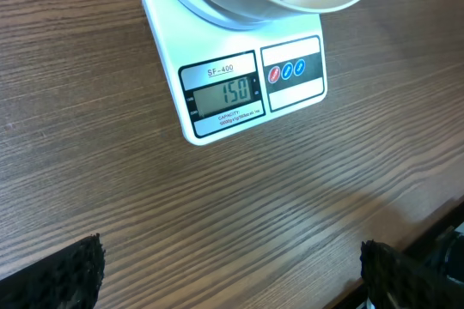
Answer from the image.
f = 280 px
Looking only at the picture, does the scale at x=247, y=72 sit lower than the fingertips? No.
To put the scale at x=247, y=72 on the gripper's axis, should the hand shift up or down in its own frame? Go up.
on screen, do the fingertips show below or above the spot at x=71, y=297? In the picture, the fingertips are above the spot at x=71, y=297.
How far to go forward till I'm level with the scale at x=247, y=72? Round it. 16 centimetres ahead.
